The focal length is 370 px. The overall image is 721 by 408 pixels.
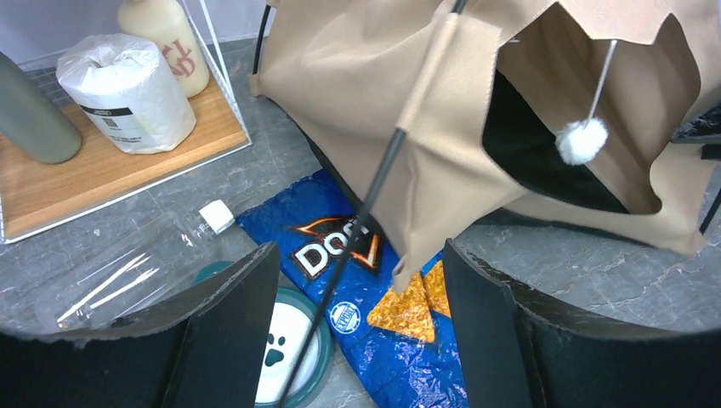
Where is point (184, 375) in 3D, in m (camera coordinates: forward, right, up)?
(0.069, -0.035, -0.033)

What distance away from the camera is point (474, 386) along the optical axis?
0.108m

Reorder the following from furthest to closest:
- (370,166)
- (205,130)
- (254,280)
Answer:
(205,130) > (370,166) > (254,280)

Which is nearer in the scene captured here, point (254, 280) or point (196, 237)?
point (254, 280)

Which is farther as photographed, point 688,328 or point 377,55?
point 688,328

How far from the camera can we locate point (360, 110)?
274mm

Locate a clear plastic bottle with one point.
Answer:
(128,272)

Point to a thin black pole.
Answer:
(386, 164)

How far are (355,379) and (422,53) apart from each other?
29.6cm

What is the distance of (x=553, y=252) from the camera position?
1.410 ft

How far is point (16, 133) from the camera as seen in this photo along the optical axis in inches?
16.29

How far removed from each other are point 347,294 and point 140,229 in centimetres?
26.7

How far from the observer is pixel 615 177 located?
0.419 m

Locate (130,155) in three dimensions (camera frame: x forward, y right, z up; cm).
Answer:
(47.3, -30.6, 6.4)

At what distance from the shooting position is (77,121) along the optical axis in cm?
49.7

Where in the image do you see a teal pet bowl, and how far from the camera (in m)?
(284,341), 0.355 m

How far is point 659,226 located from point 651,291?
3.20 inches

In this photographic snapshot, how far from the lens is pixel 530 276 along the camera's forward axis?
41.4cm

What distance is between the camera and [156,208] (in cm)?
44.8

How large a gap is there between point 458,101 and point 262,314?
0.166m
